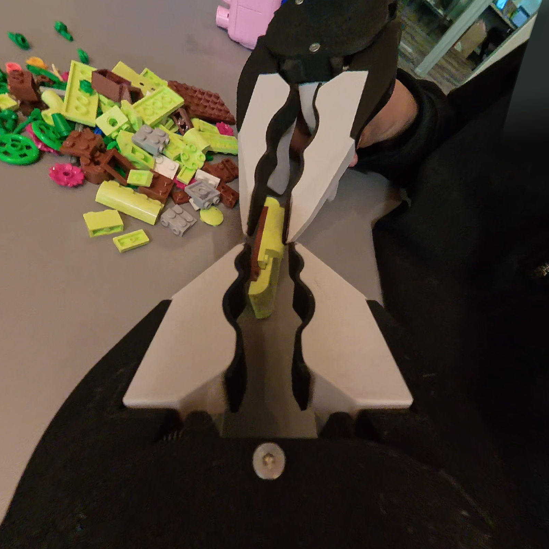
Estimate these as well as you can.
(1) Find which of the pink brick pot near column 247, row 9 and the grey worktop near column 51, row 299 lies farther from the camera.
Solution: The pink brick pot.
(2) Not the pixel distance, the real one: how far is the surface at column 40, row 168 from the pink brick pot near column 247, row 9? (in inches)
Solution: 9.9 inches.
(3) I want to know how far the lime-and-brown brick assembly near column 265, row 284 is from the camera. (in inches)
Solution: 5.7 inches.
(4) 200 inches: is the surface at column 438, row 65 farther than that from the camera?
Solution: No.
